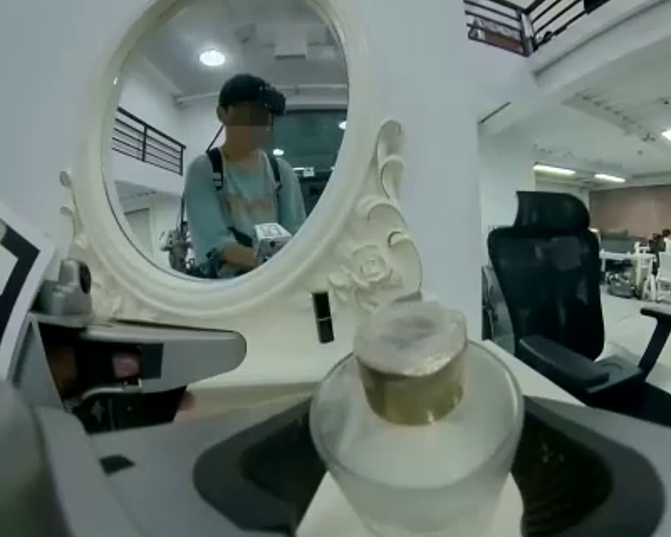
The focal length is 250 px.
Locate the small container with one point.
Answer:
(416, 413)

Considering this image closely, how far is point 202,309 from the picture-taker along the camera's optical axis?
1.289 ft

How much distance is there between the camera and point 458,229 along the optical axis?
0.41 metres

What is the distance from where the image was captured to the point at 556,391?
25.3cm

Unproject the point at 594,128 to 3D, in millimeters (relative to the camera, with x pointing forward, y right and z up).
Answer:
(1900, 3188, 1923)

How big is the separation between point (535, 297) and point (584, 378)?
1.560 ft

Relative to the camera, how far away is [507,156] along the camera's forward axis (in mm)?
2865

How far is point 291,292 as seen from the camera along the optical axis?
39.7cm

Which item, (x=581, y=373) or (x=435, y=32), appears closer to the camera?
(x=581, y=373)

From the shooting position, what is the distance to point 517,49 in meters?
1.66

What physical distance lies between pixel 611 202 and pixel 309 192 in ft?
18.84

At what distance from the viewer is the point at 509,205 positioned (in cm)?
290.6

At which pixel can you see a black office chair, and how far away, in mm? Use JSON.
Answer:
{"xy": [566, 287], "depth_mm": 654}

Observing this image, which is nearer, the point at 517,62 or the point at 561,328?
the point at 561,328

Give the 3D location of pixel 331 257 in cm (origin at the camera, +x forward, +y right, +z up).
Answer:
(39.0, -0.7, 1.6)

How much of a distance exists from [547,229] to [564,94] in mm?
2254

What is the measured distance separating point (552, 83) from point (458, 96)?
2.52m

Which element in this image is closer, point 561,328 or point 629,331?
point 561,328

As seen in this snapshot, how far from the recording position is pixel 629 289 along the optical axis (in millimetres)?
2327
